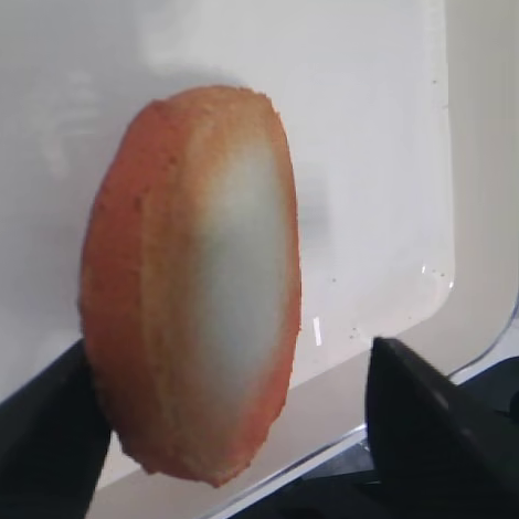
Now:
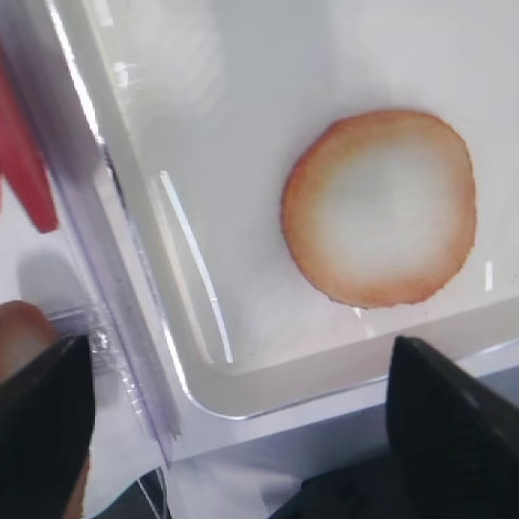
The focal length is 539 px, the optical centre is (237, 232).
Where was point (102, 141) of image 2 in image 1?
out of view
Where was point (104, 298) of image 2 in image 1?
out of view
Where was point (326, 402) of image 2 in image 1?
out of view
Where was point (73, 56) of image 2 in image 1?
out of view
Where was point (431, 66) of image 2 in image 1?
[212, 25]
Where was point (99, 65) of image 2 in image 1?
out of view
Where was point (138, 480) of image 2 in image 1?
out of view
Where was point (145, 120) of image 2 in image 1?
out of view
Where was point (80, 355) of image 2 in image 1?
on the gripper
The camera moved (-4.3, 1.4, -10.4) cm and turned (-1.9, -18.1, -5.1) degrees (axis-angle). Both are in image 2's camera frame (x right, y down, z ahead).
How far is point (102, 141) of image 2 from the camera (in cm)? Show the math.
In image 1: out of view, so can't triangulate
Estimated depth: about 23.5 cm
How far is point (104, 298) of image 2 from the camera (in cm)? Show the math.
In image 1: out of view, so can't triangulate
Estimated depth: about 26.8 cm
